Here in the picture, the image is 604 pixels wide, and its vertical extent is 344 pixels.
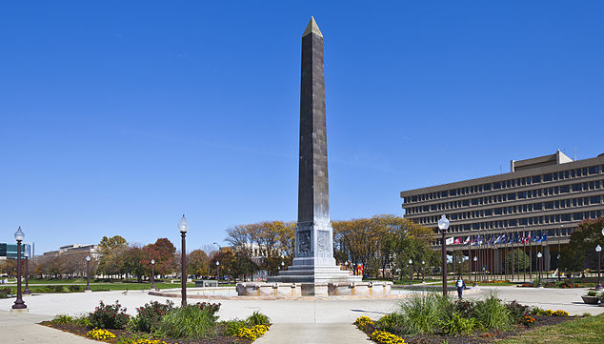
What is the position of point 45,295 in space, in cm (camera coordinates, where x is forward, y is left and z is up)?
(4379, 2112, -1019)

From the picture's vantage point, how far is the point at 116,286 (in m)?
72.1

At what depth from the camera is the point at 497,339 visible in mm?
13242

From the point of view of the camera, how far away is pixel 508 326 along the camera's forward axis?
15189 millimetres

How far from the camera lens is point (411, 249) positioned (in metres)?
75.3

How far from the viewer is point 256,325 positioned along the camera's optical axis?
16079 mm

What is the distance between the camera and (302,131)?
37250 millimetres

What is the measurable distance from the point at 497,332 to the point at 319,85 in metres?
25.6

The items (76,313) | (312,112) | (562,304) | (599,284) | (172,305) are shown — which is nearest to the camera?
(172,305)

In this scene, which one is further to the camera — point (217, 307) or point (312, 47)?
point (312, 47)

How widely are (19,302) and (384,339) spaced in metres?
21.0

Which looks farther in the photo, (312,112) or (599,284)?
(599,284)

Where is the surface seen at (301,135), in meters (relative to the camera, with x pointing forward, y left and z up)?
(37.35, 0.02, 2.58)

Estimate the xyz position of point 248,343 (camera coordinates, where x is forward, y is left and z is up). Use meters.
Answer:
(13.43, 1.37, -4.36)

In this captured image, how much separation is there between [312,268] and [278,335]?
68.3 feet

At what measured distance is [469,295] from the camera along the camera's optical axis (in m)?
33.5

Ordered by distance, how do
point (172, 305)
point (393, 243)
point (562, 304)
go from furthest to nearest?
point (393, 243) > point (562, 304) > point (172, 305)

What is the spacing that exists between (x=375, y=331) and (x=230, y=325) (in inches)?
164

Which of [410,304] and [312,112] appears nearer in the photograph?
[410,304]

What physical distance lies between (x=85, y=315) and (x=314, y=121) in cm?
2098

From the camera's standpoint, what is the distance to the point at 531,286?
5179cm

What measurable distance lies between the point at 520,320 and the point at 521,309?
85 cm

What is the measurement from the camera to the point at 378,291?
110 feet
